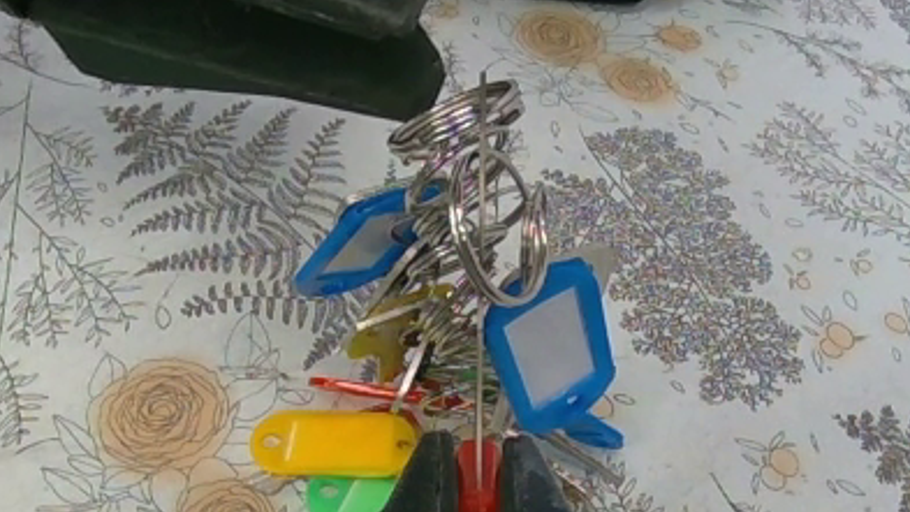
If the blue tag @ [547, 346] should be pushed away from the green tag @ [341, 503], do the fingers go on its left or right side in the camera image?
left
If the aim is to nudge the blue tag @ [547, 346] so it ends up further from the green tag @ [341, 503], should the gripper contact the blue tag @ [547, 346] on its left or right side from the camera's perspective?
left
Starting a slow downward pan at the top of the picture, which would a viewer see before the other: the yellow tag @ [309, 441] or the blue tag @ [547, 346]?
the blue tag
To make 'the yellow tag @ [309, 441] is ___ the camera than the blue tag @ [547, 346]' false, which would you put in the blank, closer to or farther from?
closer to
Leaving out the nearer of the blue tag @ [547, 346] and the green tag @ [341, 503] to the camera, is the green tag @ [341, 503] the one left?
yes
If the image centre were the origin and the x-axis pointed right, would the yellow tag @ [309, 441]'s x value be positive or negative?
negative
